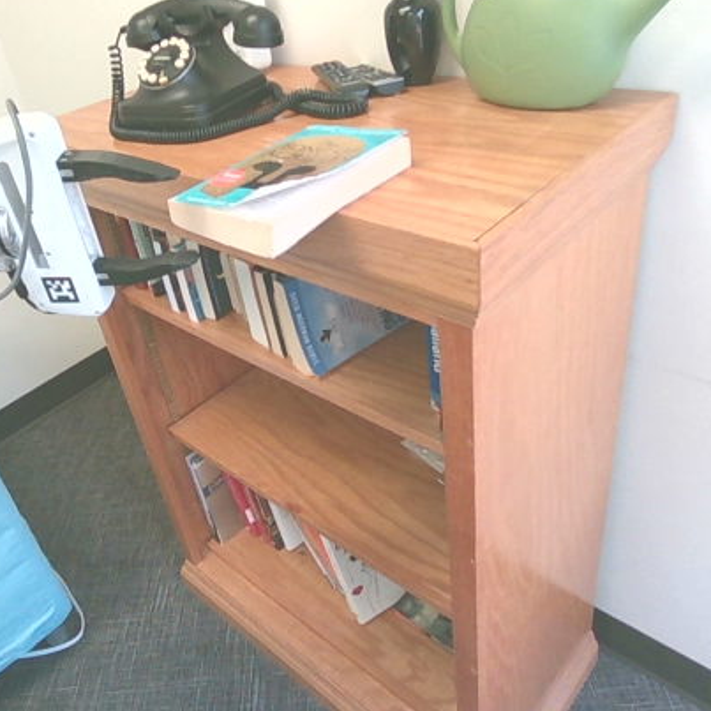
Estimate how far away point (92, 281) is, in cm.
65.1
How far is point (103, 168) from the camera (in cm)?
57.7
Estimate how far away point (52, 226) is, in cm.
61.2
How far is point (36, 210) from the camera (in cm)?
60.3
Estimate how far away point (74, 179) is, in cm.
58.4
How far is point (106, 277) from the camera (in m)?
0.65
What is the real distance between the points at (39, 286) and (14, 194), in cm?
10.0
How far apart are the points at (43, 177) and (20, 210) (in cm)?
4.9
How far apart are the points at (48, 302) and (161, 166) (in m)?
0.19
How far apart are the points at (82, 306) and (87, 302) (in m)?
0.008
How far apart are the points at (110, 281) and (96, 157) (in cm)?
12.1
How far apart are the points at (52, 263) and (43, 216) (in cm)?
5.3
